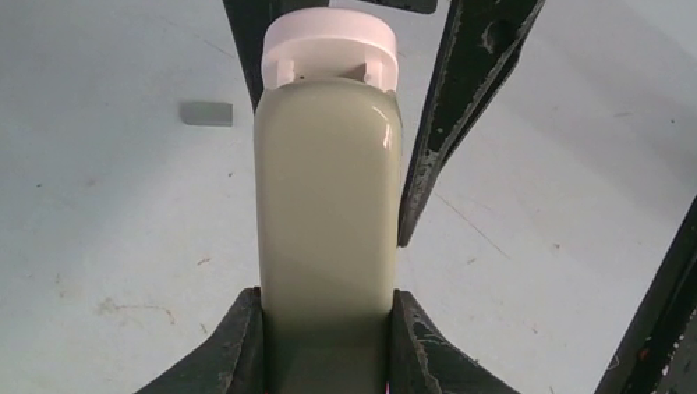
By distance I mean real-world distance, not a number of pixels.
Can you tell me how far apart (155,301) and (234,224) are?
0.06m

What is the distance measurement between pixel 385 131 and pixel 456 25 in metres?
0.05

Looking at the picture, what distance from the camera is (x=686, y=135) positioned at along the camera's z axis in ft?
1.48

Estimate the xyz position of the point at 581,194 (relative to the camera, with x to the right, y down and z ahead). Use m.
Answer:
(0.160, -0.002, 0.413)

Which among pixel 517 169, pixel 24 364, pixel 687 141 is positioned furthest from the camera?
pixel 687 141

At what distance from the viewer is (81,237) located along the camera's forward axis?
321mm

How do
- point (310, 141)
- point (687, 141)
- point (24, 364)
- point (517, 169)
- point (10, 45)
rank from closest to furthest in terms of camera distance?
point (310, 141) → point (24, 364) → point (10, 45) → point (517, 169) → point (687, 141)

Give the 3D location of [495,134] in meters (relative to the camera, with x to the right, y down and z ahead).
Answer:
(0.099, -0.042, 0.407)

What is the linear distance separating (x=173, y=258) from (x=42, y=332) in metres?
0.08

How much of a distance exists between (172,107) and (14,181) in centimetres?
9.5

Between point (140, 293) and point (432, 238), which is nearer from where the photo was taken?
point (140, 293)

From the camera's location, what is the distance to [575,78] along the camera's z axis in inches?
17.21

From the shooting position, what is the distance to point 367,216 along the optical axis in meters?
0.12

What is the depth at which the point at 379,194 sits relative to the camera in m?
0.11

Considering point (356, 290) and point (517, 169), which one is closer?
point (356, 290)

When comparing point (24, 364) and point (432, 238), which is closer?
point (24, 364)

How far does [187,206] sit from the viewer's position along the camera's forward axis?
0.34 meters

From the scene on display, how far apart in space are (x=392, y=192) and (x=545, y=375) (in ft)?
0.99

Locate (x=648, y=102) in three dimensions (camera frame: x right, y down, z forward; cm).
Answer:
(22.2, -7.0, 44.9)

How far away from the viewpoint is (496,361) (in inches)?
14.35

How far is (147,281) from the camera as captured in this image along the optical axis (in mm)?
324

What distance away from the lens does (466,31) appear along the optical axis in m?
0.15

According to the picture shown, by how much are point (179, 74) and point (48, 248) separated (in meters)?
0.12
